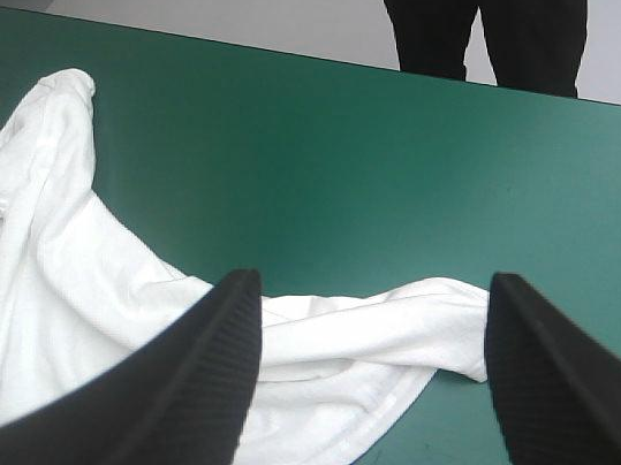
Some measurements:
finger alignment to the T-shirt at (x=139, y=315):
left 20.4 centimeters and down 23.4 centimeters
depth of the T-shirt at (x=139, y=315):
50.7 centimeters
